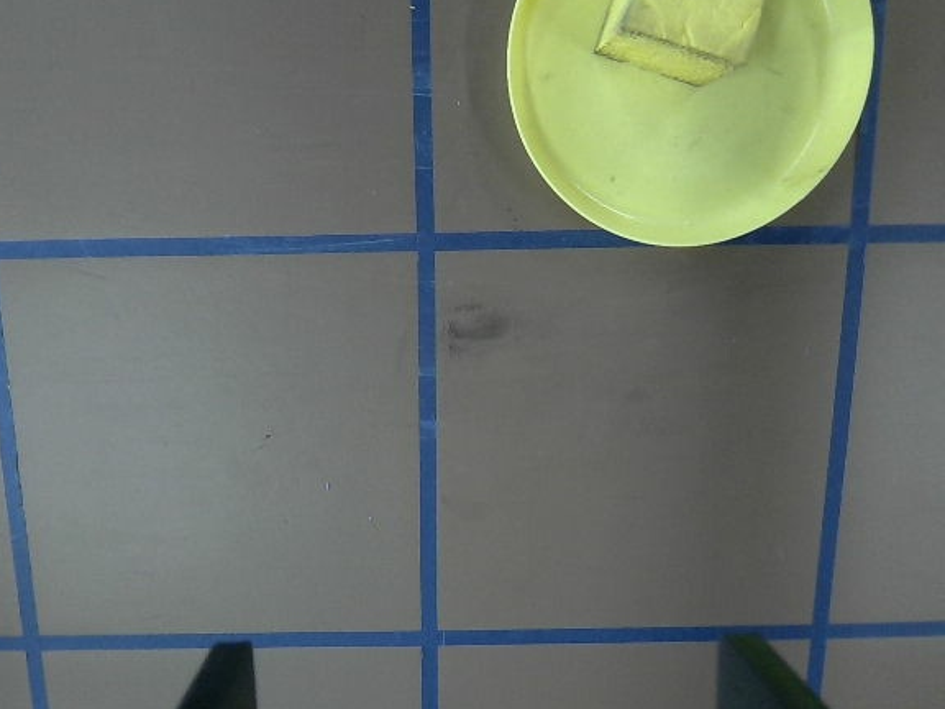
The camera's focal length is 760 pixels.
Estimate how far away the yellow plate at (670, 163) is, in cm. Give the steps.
Physical span: about 17.8 cm
Edges: (514, 112), (860, 112)
Span in pixels = 860 - 514 = 346 px
Distance = focal length * physical span / span in pixels = 760 * 17.8 / 346 = 39.1 cm
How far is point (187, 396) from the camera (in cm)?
43.5
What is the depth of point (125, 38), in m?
0.396
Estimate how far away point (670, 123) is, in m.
0.403
